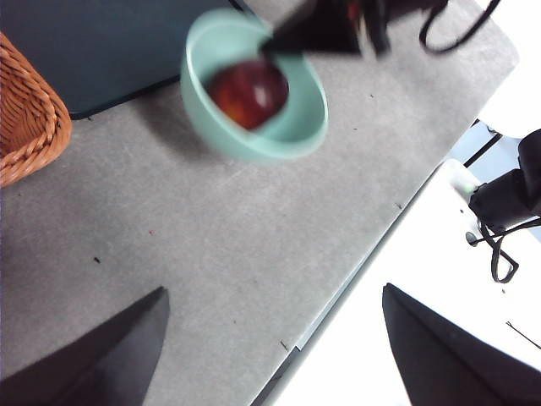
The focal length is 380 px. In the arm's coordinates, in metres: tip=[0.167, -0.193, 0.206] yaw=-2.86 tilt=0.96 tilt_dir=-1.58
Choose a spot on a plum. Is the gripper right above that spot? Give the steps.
Plum: pixel (250, 92)
Spot straight below the gripper: (175, 375)
Gap right in the picture ≈ 0.017 m
Gap up in the picture ≈ 0.198 m
Picture right, in the arm's axes = (cos(yaw), sin(yaw)) = (cos(-2.86), sin(-2.86)) = (-0.961, -0.278)
Picture up, in the arm's axes = (-sin(yaw), cos(yaw)) = (0.278, -0.961)
Move = gap right × picture right + gap up × picture up = 0.017 × (-0.961, -0.278) + 0.198 × (0.278, -0.961) = (0.039, -0.195) m
New position = tip + move = (0.167, -0.193) + (0.039, -0.195) = (0.206, -0.388) m
Length of the move = √(0.039² + (-0.195)²) = 0.199 m
Lined up (within 0.02 m)? 0.199 ≥ 0.02, so no
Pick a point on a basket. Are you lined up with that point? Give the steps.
Basket: pixel (30, 127)
Spot straight below the gripper: (175, 375)
Gap right in the picture ≈ -0.123 m
Gap up in the picture ≈ 0.137 m
Picture right, in the arm's axes = (cos(yaw), sin(yaw)) = (cos(-2.86), sin(-2.86)) = (-0.961, -0.278)
Picture up, in the arm's axes = (-sin(yaw), cos(yaw)) = (0.278, -0.961)
Move = gap right × picture right + gap up × picture up = -0.123 × (-0.961, -0.278) + 0.137 × (0.278, -0.961) = (0.156, -0.097) m
New position = tip + move = (0.167, -0.193) + (0.156, -0.097) = (0.323, -0.290) m
Length of the move = √(0.156² + (-0.097)²) = 0.184 m
Lined up (within 0.02 m)? 0.184 ≥ 0.02, so no
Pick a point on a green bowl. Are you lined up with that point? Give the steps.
Green bowl: pixel (296, 136)
Spot straight below the gripper: (175, 375)
Gap right in the picture ≈ 0.070 m
Gap up in the picture ≈ 0.191 m
Picture right, in the arm's axes = (cos(yaw), sin(yaw)) = (cos(-2.86), sin(-2.86)) = (-0.961, -0.278)
Picture up, in the arm's axes = (-sin(yaw), cos(yaw)) = (0.278, -0.961)
Move = gap right × picture right + gap up × picture up = 0.070 × (-0.961, -0.278) + 0.191 × (0.278, -0.961) = (-0.014, -0.203) m
New position = tip + move = (0.167, -0.193) + (-0.014, -0.203) = (0.153, -0.396) m
Length of the move = √((-0.014)² + (-0.203)²) = 0.203 m
Lined up (within 0.02 m)? 0.203 ≥ 0.02, so no
